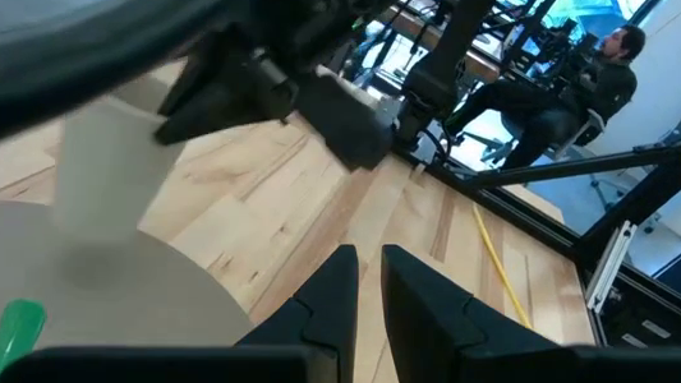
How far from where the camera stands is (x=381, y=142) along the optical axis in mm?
233

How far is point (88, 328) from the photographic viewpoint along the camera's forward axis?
28.6cm

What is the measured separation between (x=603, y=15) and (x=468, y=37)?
12.455ft

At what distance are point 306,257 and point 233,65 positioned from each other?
0.247 metres

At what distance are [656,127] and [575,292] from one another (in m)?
3.726

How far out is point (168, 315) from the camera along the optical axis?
0.319 metres

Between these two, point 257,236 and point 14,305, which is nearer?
point 14,305

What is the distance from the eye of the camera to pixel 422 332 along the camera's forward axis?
0.240 feet

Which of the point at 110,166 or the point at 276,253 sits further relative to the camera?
the point at 276,253

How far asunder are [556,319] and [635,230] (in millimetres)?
239

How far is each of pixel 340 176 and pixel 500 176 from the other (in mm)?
298

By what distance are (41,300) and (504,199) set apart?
2.262 ft

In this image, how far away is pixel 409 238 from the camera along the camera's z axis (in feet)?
1.800

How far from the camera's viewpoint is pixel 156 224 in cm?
38.3

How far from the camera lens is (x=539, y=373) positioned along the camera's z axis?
40mm

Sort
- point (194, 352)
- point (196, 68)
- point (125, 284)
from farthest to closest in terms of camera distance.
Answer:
point (125, 284) > point (196, 68) > point (194, 352)

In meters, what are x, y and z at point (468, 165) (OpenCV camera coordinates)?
(0.246, -0.051, 0.804)

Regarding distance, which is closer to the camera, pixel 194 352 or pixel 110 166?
pixel 194 352

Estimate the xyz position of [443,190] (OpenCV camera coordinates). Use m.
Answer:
(0.173, -0.001, 0.699)

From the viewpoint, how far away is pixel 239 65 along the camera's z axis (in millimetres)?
236

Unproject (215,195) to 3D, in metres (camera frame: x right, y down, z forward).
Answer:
(-0.136, 0.005, 0.447)

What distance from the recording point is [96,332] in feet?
0.940

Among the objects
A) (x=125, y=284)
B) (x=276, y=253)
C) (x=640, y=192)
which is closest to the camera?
(x=125, y=284)
